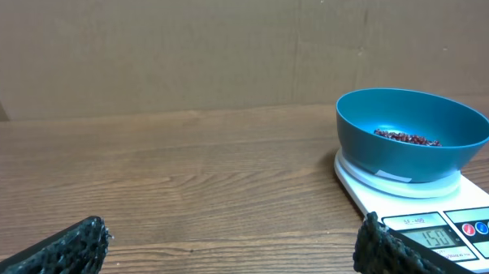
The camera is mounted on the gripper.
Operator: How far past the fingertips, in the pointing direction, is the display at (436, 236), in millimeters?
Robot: 125
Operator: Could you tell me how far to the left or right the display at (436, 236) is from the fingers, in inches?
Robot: 8.1 right
